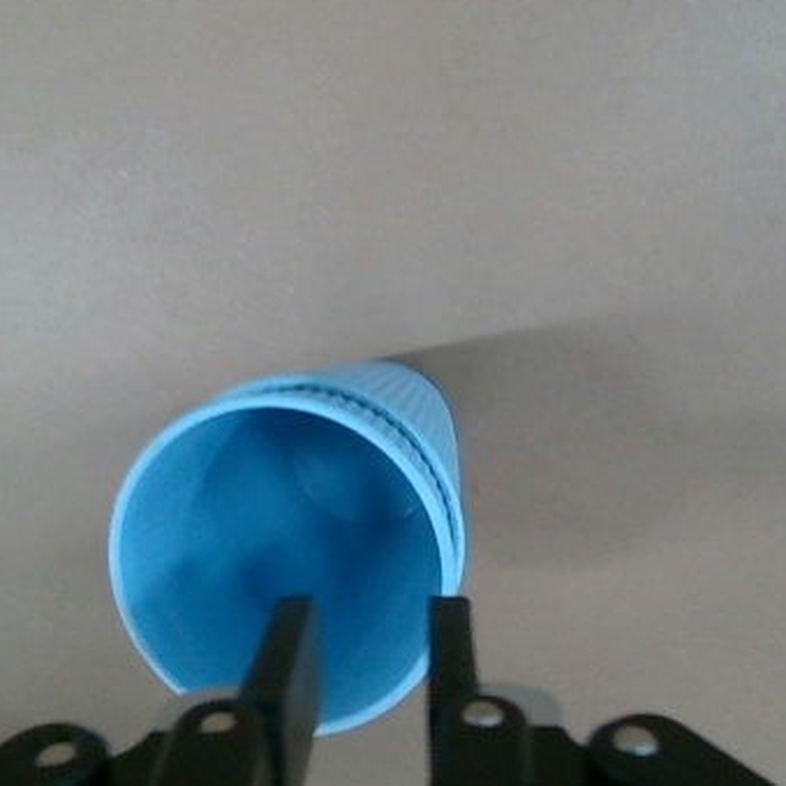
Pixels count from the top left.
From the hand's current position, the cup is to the left.
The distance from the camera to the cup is 308 mm.
